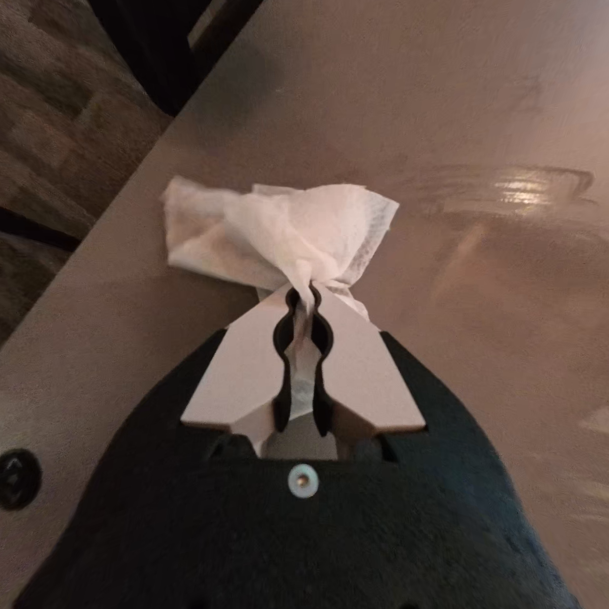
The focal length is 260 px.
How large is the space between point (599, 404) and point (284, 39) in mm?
295

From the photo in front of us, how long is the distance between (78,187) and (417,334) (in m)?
1.369

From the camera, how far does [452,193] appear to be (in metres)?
0.155

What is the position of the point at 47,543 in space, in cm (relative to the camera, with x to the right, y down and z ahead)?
(-15.3, 14.2, 15.2)

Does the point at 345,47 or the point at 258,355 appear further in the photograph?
the point at 345,47

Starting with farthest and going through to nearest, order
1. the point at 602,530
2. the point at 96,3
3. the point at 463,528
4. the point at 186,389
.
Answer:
the point at 96,3, the point at 602,530, the point at 186,389, the point at 463,528

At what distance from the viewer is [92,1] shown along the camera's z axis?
11.22 inches

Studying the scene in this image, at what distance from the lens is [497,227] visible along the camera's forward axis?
150mm

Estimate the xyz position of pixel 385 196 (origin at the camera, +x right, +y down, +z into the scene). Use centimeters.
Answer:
(5.1, -6.7, 15.9)

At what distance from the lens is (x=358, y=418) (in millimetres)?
65

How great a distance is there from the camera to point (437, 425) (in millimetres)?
64

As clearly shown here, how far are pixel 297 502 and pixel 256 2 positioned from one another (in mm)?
294

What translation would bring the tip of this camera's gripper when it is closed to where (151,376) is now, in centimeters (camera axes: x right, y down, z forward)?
(-9.5, 6.0, 0.7)

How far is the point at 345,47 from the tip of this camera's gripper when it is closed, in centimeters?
16.4

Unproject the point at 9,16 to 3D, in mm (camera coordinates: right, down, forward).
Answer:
(-1319, -1289, 1144)

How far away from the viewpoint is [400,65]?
0.552 feet

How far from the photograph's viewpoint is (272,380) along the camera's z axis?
7.5 cm

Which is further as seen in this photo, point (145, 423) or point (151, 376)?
point (151, 376)

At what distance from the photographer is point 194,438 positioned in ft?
0.199

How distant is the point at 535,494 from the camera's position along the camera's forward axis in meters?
0.132

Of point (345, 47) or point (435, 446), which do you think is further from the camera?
point (345, 47)

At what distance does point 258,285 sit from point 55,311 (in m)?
0.140

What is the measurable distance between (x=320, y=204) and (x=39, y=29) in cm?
191.1

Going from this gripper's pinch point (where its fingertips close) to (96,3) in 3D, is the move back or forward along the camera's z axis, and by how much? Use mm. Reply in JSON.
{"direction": "forward", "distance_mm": 122}

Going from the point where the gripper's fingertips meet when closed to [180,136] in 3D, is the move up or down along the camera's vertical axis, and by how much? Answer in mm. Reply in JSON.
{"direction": "up", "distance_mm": 103}

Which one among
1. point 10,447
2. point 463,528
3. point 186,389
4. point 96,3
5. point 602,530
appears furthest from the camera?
point 96,3

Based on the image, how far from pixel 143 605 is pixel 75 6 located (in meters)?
1.984
